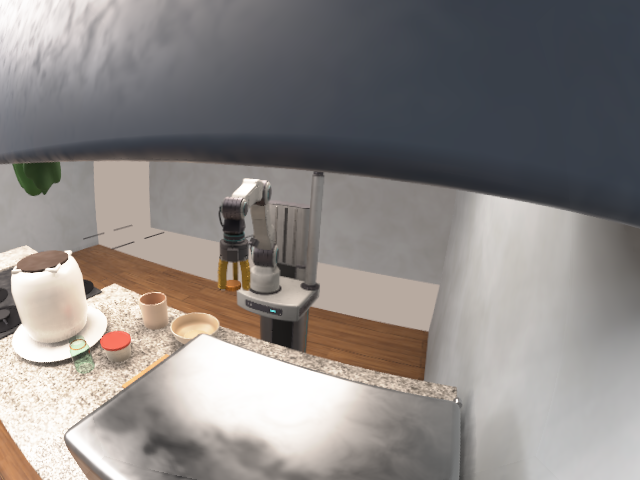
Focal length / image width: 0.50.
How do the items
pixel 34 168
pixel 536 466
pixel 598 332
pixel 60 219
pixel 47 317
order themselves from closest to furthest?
pixel 598 332 → pixel 536 466 → pixel 34 168 → pixel 47 317 → pixel 60 219

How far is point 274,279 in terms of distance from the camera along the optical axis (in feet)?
4.502

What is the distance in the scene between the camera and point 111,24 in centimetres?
18.3

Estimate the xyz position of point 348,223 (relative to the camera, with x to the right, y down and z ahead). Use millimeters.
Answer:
(383, -222, 4276)

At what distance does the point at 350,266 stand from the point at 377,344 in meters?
1.845

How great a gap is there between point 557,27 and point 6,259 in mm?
2435

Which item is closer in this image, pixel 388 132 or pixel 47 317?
pixel 388 132

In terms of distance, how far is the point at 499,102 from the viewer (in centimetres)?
11.9

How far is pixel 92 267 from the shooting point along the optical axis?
11.612ft

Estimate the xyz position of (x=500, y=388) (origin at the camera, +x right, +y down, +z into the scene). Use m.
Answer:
(0.396, 0.326, 0.570)

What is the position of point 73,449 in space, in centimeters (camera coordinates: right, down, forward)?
(-30.6, 26.0, 25.0)

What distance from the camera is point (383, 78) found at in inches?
5.30

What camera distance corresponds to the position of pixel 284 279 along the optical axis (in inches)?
60.84

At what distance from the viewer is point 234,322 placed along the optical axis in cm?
281.0

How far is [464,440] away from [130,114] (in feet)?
3.206

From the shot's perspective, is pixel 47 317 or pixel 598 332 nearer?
pixel 598 332

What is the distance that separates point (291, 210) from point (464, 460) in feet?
4.018

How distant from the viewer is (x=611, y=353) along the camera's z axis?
23.0cm

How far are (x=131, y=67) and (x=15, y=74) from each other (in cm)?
33.8

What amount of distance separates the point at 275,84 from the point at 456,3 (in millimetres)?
101

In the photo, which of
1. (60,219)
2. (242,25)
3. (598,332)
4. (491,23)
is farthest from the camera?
(60,219)

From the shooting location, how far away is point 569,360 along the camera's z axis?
32.3 cm

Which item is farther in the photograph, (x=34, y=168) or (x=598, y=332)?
(x=34, y=168)
